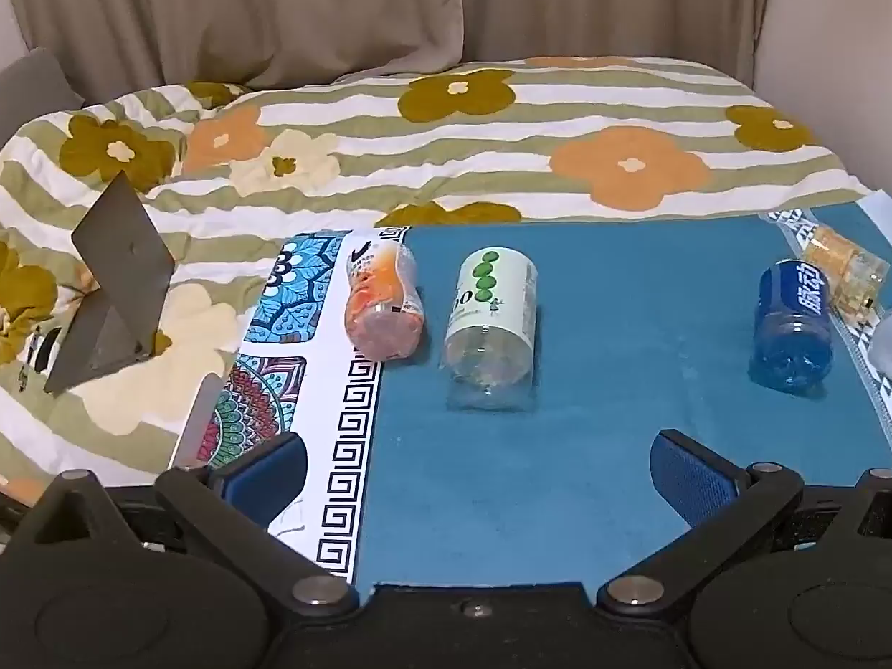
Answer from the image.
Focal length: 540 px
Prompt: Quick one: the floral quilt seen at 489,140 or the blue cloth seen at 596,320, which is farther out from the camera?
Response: The floral quilt is further.

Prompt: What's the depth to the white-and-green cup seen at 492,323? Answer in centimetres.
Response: Roughly 34.9 centimetres from the viewpoint.

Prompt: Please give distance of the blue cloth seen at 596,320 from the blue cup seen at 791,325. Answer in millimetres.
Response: They're about 158 millimetres apart.

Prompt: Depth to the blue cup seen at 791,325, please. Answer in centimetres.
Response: 33.3 centimetres or so.

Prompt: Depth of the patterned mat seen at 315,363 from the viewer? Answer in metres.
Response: Looks like 0.418 metres.

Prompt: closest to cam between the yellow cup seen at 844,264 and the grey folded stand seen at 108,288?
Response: Going with the yellow cup.

